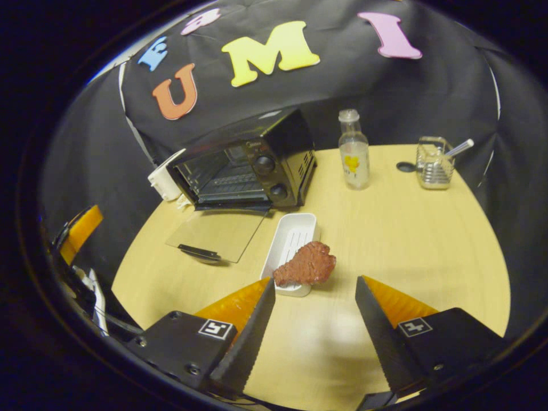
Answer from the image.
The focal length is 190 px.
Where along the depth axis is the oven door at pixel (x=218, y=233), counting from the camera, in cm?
45 cm.

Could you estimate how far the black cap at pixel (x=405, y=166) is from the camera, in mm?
400 mm.

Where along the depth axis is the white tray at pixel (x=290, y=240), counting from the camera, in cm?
33 cm.

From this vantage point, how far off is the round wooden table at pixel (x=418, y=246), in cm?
24 cm.

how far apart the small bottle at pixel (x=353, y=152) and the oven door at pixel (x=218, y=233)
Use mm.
383 mm.

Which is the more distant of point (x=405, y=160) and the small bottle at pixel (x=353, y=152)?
Point (x=405, y=160).

